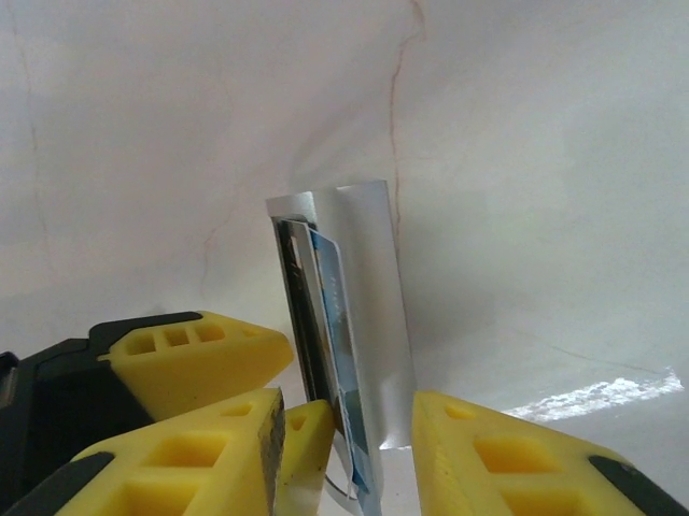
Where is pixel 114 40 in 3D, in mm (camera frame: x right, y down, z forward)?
(-116, -111, 214)

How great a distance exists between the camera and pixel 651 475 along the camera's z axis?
0.129 meters

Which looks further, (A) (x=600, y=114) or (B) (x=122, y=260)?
(B) (x=122, y=260)

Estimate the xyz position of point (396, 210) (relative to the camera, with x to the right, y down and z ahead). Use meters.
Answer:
(0.020, -0.017, 0.154)

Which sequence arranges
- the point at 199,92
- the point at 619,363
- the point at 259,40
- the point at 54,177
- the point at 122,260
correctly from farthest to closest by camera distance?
the point at 54,177
the point at 122,260
the point at 199,92
the point at 259,40
the point at 619,363

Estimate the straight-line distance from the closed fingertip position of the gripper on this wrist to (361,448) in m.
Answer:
0.039

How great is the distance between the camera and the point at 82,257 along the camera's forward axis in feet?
0.906

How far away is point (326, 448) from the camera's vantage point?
132 millimetres

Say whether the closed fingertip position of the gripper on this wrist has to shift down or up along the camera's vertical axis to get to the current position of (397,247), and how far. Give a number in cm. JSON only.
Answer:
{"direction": "up", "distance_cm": 3.7}

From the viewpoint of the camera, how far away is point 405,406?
15.4 cm

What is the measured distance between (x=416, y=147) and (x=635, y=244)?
7.2 centimetres

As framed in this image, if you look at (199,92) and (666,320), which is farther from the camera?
(199,92)

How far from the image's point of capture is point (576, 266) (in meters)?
0.128

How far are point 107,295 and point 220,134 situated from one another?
14.7 centimetres

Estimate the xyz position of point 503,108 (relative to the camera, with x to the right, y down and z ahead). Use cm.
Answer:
(4.9, -4.6, 12.9)

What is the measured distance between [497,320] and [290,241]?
7.5 cm

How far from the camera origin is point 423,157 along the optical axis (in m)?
0.145

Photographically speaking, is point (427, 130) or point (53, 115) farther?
point (53, 115)

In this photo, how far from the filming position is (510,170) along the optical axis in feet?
0.431

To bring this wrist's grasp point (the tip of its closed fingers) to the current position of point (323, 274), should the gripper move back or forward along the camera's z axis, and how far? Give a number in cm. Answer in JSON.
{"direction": "forward", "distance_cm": 2.6}

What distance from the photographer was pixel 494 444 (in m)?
0.071

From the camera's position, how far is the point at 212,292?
21.6 cm

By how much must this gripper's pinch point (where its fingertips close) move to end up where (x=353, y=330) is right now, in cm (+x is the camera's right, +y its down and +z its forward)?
(0.2, -1.3, 2.7)

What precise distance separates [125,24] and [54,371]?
0.556 ft

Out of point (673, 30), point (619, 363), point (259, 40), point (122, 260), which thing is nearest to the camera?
point (673, 30)

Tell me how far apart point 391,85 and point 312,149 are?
1.56 inches

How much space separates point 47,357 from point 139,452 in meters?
0.100
